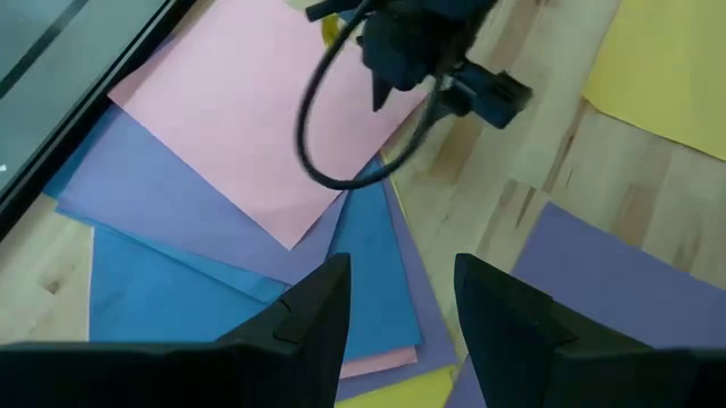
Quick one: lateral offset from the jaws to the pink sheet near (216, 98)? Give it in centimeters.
My estimate is 18.7 cm to the left.
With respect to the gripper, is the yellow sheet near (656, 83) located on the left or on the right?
Hmm, right.
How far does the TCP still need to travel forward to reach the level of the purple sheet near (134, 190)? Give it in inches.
11.2 in or so.
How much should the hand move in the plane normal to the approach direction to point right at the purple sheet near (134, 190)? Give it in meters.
The gripper should go 0.265 m to the left and 0.064 m down.
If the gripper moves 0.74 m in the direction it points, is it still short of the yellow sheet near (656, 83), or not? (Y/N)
N.
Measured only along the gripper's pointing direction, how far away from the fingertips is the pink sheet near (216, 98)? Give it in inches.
Looks like 13.7 in.
